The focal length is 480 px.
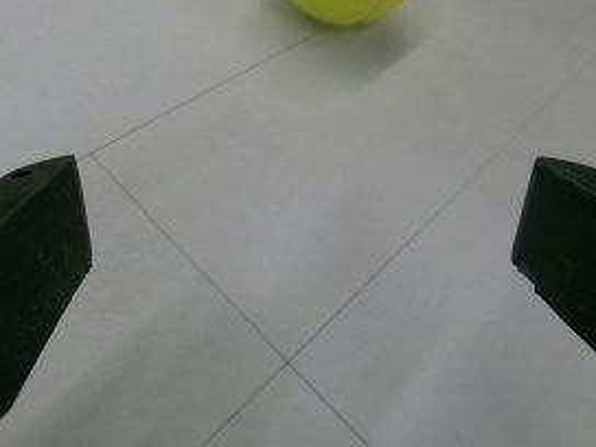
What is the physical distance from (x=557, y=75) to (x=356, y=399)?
0.19 metres

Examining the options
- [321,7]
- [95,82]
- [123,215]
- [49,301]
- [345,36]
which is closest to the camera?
[49,301]

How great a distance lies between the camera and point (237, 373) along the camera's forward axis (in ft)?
0.40

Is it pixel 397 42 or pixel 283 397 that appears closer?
pixel 283 397

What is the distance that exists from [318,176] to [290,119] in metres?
0.03

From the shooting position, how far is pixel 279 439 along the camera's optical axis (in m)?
0.12

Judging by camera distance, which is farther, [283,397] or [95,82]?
[95,82]

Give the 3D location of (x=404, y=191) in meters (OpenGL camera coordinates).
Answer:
(0.037, 0.011, -0.168)

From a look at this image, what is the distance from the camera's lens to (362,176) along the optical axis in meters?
0.17

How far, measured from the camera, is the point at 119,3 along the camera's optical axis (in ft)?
0.65

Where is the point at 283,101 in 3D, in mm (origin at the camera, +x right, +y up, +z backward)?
(-6, 47, -182)

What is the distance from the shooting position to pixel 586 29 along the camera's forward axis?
0.835 feet

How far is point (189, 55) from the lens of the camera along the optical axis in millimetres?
187

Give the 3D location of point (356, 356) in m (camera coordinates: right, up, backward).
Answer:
(0.016, -0.036, -0.131)

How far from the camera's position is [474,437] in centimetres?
12.5

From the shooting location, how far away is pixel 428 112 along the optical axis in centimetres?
19.4

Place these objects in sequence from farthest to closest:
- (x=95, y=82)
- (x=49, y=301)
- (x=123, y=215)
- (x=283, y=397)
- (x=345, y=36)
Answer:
(x=345, y=36), (x=95, y=82), (x=123, y=215), (x=283, y=397), (x=49, y=301)

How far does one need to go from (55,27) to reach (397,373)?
0.18m

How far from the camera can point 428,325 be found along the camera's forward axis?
0.14 meters

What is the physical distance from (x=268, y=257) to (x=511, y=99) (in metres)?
0.14

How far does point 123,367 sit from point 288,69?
0.13 metres

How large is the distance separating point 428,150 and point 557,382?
0.09m
